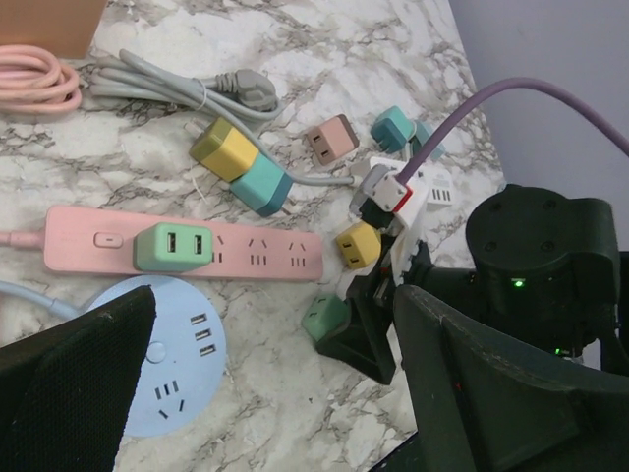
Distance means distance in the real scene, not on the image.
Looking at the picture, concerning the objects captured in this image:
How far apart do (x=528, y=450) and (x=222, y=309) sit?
0.31 metres

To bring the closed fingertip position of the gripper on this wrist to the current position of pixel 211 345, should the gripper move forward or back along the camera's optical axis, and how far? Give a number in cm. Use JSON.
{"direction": "forward", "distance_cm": 16.6}

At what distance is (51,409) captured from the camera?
3.21 inches

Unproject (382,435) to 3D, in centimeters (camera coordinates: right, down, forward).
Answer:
(7.0, 20.6, 44.0)

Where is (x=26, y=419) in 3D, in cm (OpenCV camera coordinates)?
(-5.2, 3.3, 7.4)

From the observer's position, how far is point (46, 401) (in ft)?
0.26

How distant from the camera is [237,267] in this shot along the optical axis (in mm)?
342

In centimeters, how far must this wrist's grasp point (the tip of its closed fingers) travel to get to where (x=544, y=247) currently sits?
15.3

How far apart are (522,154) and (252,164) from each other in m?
0.58

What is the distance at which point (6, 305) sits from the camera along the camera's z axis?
26.0 centimetres

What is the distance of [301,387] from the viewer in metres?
0.39

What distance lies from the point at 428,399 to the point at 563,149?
72.7cm

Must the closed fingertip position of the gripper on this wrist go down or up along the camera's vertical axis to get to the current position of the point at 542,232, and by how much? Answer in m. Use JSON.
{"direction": "up", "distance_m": 0.022}

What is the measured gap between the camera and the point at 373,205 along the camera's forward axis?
0.971 feet

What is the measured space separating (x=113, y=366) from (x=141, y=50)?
12.99 inches

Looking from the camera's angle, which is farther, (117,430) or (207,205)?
(207,205)

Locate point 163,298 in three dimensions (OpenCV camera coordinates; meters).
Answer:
(-0.108, 0.044, 0.298)

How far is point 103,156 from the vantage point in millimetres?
319

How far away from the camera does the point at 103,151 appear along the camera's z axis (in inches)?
12.61

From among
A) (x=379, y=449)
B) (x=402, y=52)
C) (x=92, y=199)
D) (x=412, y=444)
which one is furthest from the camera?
(x=402, y=52)

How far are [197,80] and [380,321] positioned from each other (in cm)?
25.0

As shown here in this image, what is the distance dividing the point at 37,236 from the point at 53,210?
2.4cm

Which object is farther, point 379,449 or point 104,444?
point 379,449

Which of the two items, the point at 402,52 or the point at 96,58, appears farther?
the point at 402,52

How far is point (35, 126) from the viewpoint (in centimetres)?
29.3

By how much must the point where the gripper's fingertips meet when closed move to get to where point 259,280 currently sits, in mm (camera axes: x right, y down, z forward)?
(-34, 19, 220)

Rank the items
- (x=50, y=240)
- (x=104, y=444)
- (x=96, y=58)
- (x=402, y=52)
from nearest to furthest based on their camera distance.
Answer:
(x=104, y=444) → (x=50, y=240) → (x=96, y=58) → (x=402, y=52)
